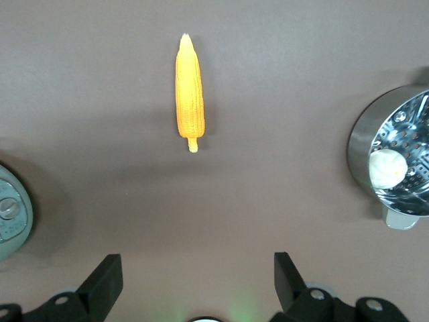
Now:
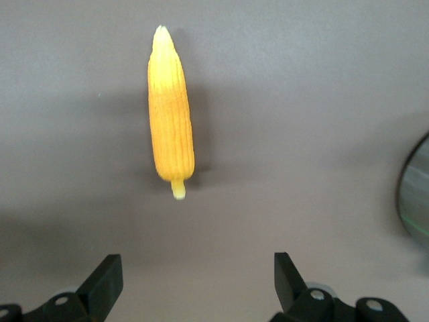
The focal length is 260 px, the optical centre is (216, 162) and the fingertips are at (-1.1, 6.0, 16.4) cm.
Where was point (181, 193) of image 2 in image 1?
[194, 149]
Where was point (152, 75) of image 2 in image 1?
[179, 65]
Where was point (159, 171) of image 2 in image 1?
[181, 131]
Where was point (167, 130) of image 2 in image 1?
[188, 102]
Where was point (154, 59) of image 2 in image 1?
[180, 54]
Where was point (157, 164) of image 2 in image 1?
[179, 126]
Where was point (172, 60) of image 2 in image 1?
[192, 55]
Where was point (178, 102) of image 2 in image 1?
[196, 83]
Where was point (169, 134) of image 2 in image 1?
[189, 104]
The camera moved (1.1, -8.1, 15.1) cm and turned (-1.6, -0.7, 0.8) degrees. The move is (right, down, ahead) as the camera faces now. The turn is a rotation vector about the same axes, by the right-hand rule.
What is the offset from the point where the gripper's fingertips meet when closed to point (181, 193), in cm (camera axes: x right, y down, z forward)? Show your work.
Same point in image 1: (194, 149)
Lens distortion: small
Corrected for the turn = (194, 149) rotated by (1.6, 0.7, -0.8) degrees = (197, 142)
Parallax in y = 142 - 193 = -51 px
Pixels from centre = 142 - 162 = -20 px
Depth = (focal length × move down - pixels from centre × move ahead) / parallax = (260 × (-8.1) - (-20) × 15.1) / (-51) = (-2106 - (-302)) / (-51) = -1804 / (-51) = 35.4 cm
Right of the camera = (x - centre x) × depth / focal length = (181 - 216) × 35.4 / 260 = -4.8 cm
Down from the camera = (y - centre y) × depth / focal length = (193 - 162) × 35.4 / 260 = 4.2 cm
From the fingertips = (right, down, depth) - fingertips = (-4.8, 4.2, 35.4) - (-1.1, 6.0, 16.4) = (-3.7, -1.8, 19.0) cm
Would closing now pinch that exact spot? no
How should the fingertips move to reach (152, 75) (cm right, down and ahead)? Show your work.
Same point in image 1: (179, 65)
Lens distortion: small
Corrected for the turn = (179, 65) rotated by (1.6, 0.7, -0.8) degrees = (180, 57)
Parallax in x = 180 - 152 = 28 px
Pixels from centre = 180 - 216 = -36 px
Depth = (focal length × move right - pixels from centre × move ahead) / parallax = (260 × 1.1 - (-36) × 15.1) / 28 = (286 - (-543.6)) / 28 = 829.6 / 28 = 29.6 cm
Right of the camera = (x - centre x) × depth / focal length = (152 - 216) × 29.6 / 260 = -7.3 cm
Down from the camera = (y - centre y) × depth / focal length = (75 - 162) × 29.6 / 260 = -9.9 cm
From the fingertips = (right, down, depth) - fingertips = (-7.3, -9.9, 29.6) - (-1.1, 6.0, 16.4) = (-6.2, -15.9, 13.2) cm
Would closing now pinch that exact spot? no
